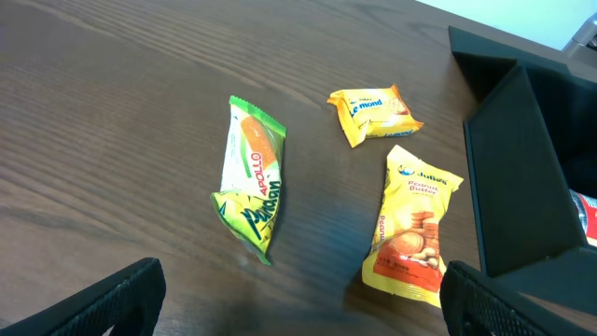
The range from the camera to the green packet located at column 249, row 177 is 0.214 meters.
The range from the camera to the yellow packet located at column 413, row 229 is 0.211 meters.
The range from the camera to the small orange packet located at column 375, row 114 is 0.282 meters.
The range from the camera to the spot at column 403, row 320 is 0.202 meters.
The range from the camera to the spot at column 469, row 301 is 0.080 meters.
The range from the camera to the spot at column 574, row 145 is 0.318 meters.
